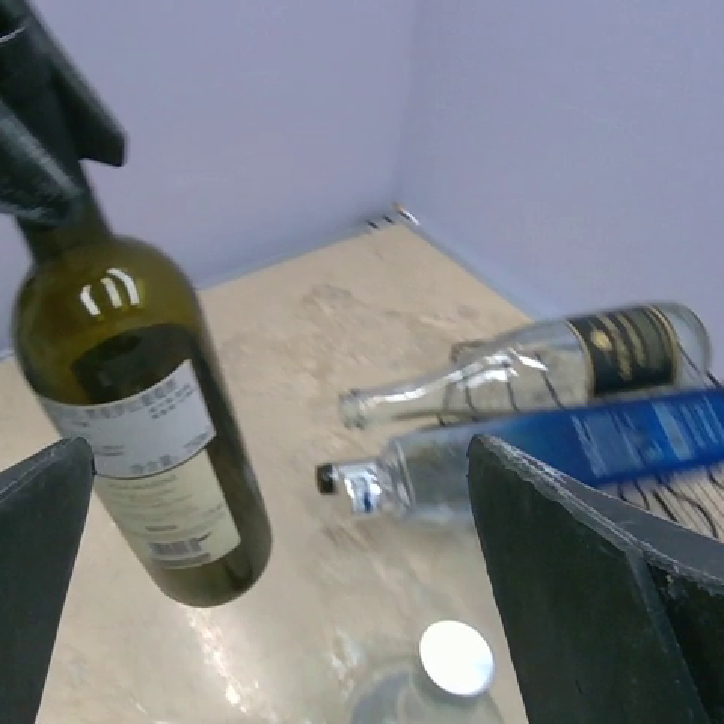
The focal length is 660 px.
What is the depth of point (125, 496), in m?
0.28
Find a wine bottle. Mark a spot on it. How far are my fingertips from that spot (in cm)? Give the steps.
Where the fingertips would meet: at (273, 487), depth ≈ 14.8 cm
Wine bottle: at (631, 350), depth ≈ 51.4 cm
Ahead = object depth − fingertip depth = 51.4 − 14.8 = 36.6 cm
Right of the fingertips ≈ 27.7 cm
Down from the fingertips ≈ -4.2 cm
Straight-line distance = √(ahead² + right² + down²) = √(36.6² + 27.7² + (-4.2)²) = 46.1 cm
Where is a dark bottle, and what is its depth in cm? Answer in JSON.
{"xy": [116, 358], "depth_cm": 23.1}
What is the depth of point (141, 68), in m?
0.73
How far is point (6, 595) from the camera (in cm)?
9.1
